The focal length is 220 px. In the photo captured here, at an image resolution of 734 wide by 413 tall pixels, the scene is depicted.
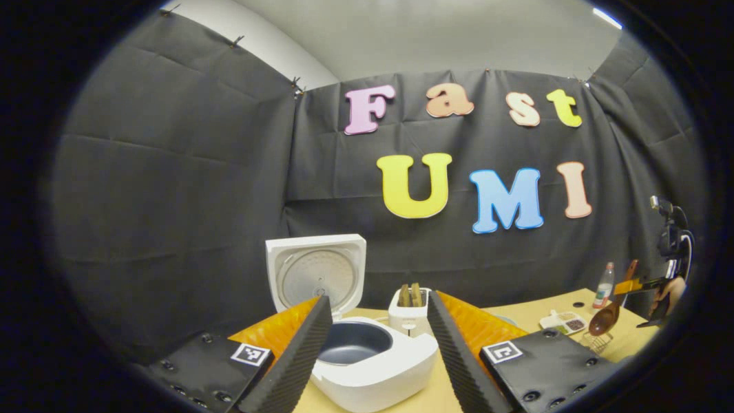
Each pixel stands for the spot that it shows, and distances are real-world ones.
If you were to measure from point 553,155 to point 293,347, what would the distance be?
1270mm

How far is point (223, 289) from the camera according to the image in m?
0.737

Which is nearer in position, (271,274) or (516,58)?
(271,274)

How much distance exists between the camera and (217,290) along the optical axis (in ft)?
2.327

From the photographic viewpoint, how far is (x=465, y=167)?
936mm

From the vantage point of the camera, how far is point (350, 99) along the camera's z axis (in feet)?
3.928

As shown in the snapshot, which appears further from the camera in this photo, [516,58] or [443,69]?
[516,58]

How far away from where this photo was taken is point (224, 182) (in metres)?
0.823

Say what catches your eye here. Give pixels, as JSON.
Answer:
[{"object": "rice cooker", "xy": [363, 358]}]

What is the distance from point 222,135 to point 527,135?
1479 mm

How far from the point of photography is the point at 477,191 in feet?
2.986

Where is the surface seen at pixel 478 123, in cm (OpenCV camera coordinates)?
(56.1, -47.3, 93.0)

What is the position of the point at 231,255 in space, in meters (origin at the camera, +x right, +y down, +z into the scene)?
(-0.601, 0.247, 0.822)

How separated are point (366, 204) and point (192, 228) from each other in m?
0.799

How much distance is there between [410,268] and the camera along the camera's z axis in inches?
38.18

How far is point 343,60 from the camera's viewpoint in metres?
2.469

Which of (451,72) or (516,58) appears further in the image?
(516,58)

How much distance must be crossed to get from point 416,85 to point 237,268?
56.69 inches
